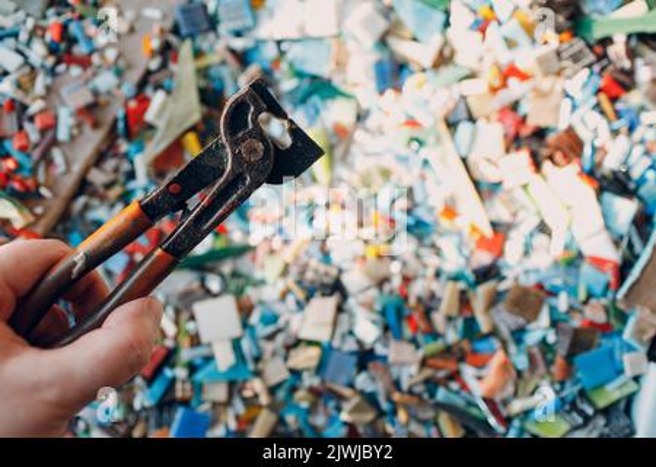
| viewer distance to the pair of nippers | 62.7 cm |
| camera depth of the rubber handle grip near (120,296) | 60.2 cm |
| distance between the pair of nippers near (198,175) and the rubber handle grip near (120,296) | 8.2 cm |
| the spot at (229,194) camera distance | 61.9 cm |
